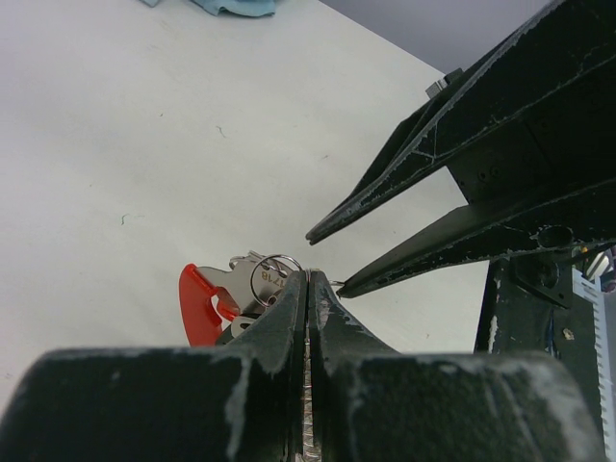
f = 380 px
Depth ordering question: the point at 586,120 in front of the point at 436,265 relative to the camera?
yes

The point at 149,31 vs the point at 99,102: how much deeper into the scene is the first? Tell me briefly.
by 8.0 cm

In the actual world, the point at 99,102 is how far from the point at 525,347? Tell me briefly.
Roughly 45.4 cm.

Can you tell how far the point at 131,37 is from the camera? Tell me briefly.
Depth: 41.2 cm.

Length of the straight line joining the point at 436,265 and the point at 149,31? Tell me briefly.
Approximately 44.4 cm.

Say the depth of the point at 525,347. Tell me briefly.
34.1 cm.

